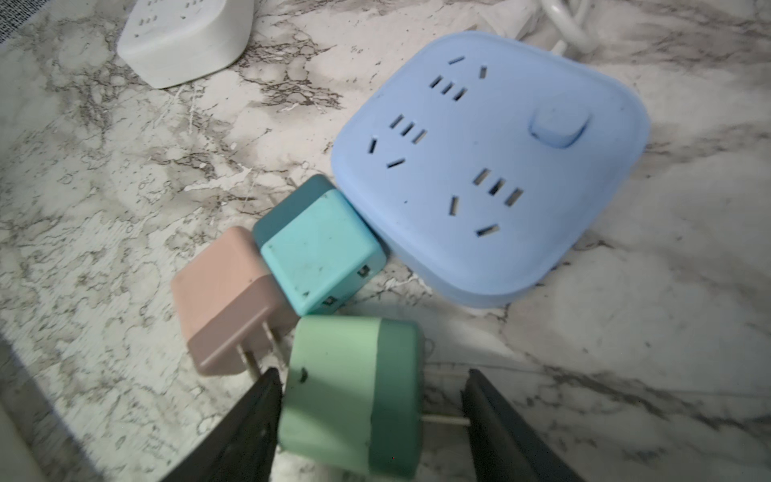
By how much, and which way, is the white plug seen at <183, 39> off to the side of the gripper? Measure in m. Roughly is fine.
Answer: Left: 0.13 m
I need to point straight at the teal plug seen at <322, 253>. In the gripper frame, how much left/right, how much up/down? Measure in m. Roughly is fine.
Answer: Left: 0.02 m, up: 0.03 m
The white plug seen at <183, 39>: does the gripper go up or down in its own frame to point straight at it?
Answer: Up
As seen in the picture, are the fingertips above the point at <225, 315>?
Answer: No
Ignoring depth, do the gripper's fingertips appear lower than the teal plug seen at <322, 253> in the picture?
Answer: Yes
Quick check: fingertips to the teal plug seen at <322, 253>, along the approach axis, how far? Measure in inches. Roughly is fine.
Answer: 1 in
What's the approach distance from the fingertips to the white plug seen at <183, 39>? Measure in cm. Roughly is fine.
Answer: 17 cm
